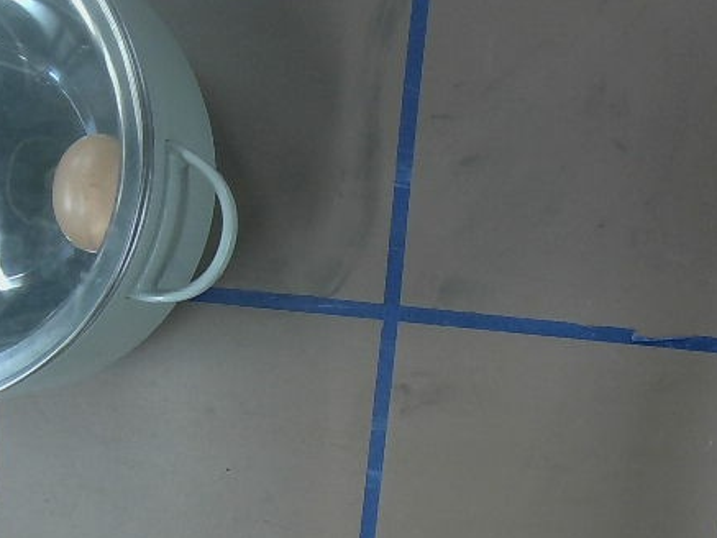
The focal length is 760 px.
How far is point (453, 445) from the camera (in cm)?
48.6
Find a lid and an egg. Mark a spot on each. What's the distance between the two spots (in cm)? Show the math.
Lid: at (0, 81), depth ≈ 40.5 cm
Egg: at (87, 176), depth ≈ 38.1 cm
Offset in the image plane ≈ 8.2 cm
Depth offset = 40.5 − 38.1 = 2.4 cm
Straight-line distance = √(offset in the image plane² + depth offset²) = √(8.2² + 2.4²) = 8.5 cm
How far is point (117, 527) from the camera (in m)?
0.485
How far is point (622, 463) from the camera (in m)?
0.492
